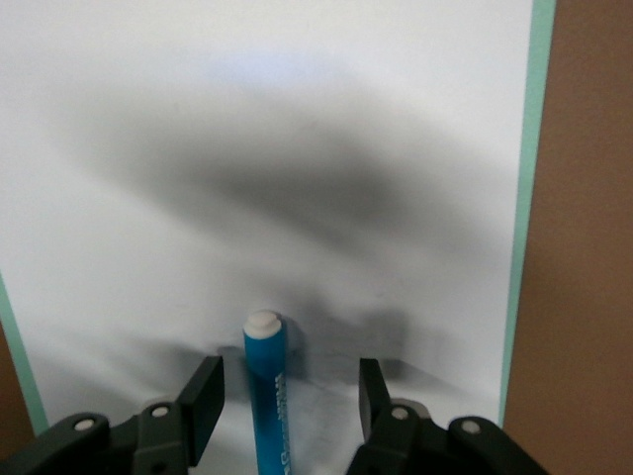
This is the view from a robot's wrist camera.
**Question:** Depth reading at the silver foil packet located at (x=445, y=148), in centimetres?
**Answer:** I can't find the silver foil packet in this picture.

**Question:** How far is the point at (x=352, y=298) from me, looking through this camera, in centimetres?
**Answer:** Judging by eye, the point at (x=352, y=298) is 15.8 centimeters from the camera.

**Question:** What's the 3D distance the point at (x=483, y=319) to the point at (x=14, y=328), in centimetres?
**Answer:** Measured in 3D, the distance from the point at (x=483, y=319) to the point at (x=14, y=328) is 20.3 centimeters.

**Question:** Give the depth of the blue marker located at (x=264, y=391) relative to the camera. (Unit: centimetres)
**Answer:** Judging by eye, the blue marker located at (x=264, y=391) is 15.7 centimeters from the camera.

